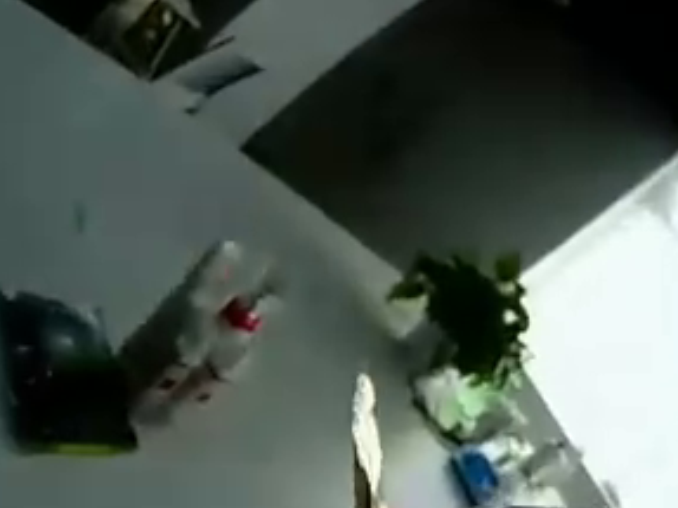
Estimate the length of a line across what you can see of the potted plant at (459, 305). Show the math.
Physical size ≈ 29.0 cm
Endpoints: (459, 256), (459, 372)
Apparent size = 372 − 256 = 116 px
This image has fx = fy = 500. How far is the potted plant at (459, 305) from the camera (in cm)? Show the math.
Depth = focal length × physical size / apparent size = 500 × 29.0 / 116 = 125.0 cm
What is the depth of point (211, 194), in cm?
88.3
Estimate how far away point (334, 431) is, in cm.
71.7
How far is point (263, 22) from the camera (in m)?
2.445
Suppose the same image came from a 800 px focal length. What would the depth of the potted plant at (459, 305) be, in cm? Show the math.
Depth = focal length × physical size / apparent size = 800 × 29.0 / 116 = 200.0 cm
